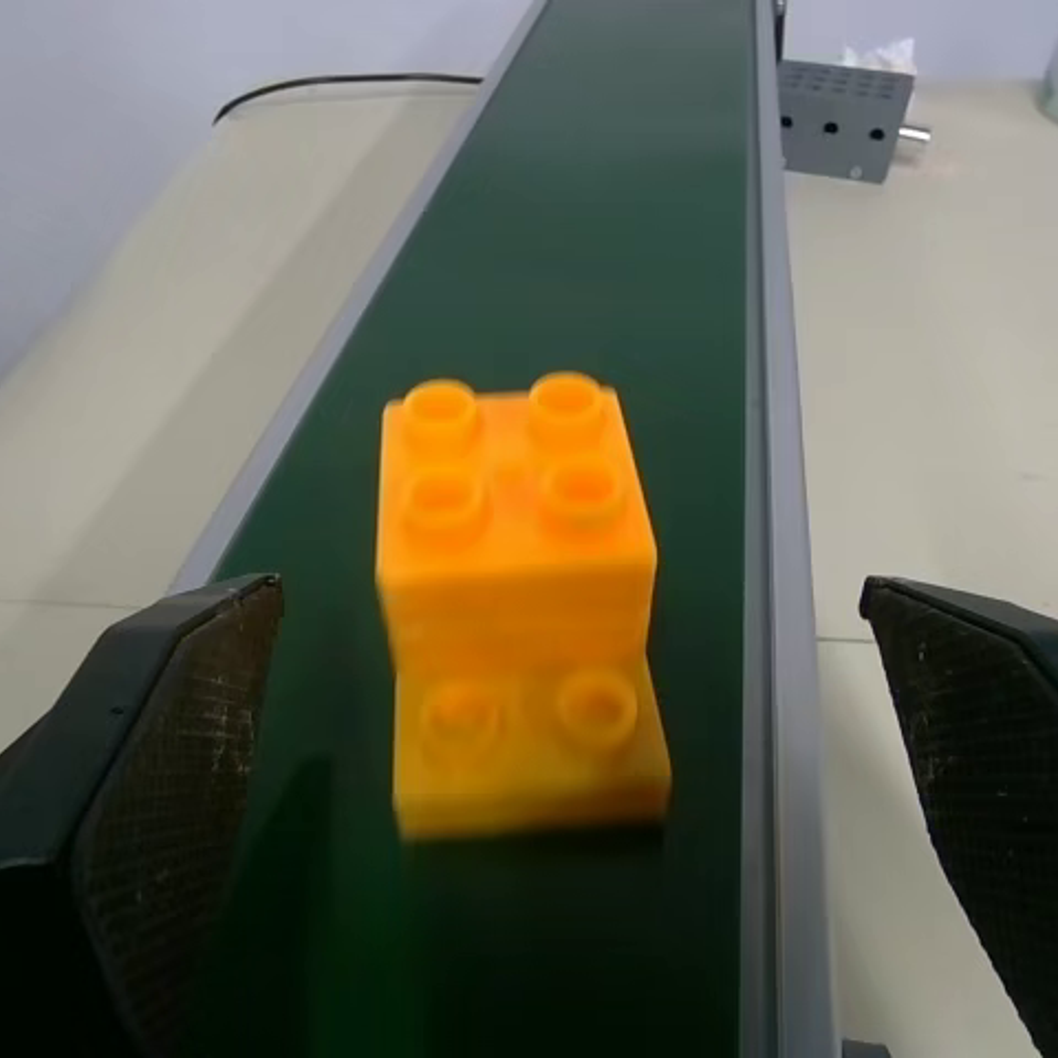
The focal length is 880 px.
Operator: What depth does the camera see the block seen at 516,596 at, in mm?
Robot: 92 mm
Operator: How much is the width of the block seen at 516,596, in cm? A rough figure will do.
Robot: 3 cm
